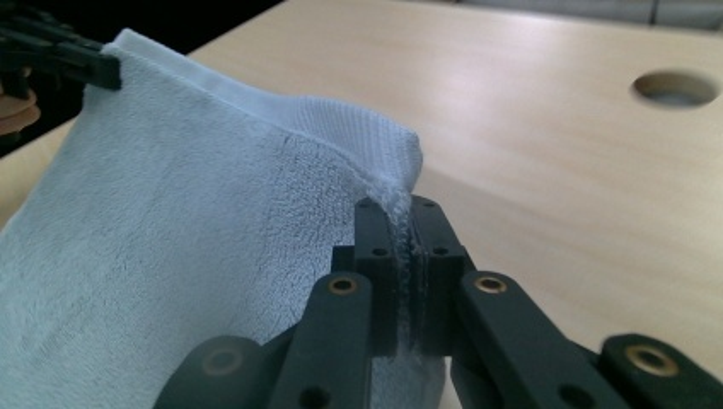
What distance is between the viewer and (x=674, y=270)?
18.5cm

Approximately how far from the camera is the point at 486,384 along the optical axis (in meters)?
0.06

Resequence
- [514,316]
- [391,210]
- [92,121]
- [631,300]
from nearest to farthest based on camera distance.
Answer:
[514,316] → [391,210] → [631,300] → [92,121]

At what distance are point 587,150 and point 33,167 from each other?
55.8 cm

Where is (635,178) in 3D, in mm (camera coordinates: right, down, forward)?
(169, -16, 226)

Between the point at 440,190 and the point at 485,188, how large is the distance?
2.9cm

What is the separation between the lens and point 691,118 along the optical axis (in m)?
0.25

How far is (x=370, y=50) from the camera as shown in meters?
0.42

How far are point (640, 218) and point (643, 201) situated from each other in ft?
0.04

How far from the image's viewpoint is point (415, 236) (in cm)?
9.0

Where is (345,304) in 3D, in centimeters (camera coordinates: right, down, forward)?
(-0.3, 1.7, 6.4)

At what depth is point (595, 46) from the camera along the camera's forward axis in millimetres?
325

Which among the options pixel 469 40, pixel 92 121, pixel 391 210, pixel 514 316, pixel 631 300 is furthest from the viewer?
pixel 469 40

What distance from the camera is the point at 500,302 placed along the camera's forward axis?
0.07 m

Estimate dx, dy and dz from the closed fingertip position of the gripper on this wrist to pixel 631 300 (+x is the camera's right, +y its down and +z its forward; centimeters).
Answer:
(12.4, 4.1, 6.8)

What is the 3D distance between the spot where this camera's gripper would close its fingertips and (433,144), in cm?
19.0

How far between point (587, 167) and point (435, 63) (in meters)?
0.19

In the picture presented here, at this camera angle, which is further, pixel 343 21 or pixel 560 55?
pixel 343 21

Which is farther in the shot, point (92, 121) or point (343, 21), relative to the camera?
point (343, 21)

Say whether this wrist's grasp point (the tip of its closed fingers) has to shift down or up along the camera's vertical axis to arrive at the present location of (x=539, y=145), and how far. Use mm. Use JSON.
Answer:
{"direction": "up", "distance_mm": 48}

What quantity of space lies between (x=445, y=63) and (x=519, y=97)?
91 millimetres

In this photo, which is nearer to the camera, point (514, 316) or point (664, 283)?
point (514, 316)

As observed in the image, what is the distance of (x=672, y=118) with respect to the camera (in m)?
0.25

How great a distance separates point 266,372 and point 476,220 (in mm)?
198

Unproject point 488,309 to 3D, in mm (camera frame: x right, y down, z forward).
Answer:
(22, 18, 63)

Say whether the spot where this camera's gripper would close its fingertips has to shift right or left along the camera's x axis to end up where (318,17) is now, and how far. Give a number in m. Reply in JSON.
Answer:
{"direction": "left", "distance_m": 0.069}

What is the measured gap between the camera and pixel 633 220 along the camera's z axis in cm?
20.8
